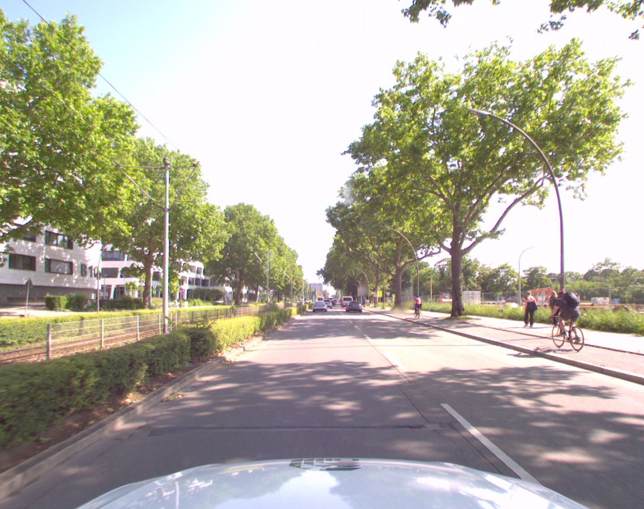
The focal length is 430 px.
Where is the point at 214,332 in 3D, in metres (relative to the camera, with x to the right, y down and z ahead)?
(-2.69, 1.94, 10.52)

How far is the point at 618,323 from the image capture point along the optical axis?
55.6 ft

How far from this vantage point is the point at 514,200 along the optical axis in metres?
35.0

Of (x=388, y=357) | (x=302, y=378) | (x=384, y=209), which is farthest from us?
(x=384, y=209)

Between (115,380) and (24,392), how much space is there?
70.5 inches

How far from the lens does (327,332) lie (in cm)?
2000

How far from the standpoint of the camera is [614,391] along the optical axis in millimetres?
7069

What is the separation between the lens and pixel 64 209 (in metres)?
25.8

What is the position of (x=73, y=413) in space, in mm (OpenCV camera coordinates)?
(-2802, 1759, 4622)

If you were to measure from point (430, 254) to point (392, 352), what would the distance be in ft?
129

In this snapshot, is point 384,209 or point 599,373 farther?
point 384,209

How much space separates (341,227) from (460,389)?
4719 centimetres

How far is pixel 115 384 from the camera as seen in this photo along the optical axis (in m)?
5.70

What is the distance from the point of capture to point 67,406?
15.0 ft

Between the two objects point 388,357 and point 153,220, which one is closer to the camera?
point 388,357

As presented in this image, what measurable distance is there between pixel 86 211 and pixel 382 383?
30.5 meters

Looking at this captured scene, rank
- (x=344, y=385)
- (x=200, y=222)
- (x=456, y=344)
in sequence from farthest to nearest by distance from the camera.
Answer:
1. (x=200, y=222)
2. (x=456, y=344)
3. (x=344, y=385)

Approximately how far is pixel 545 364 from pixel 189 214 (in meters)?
41.5

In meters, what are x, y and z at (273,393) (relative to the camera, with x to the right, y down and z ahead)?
(-0.82, 2.32, 7.02)

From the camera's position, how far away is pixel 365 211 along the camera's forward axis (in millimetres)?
33806

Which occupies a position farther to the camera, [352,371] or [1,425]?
[352,371]

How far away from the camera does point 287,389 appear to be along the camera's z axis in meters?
7.19

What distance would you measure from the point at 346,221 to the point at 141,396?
44.1 metres
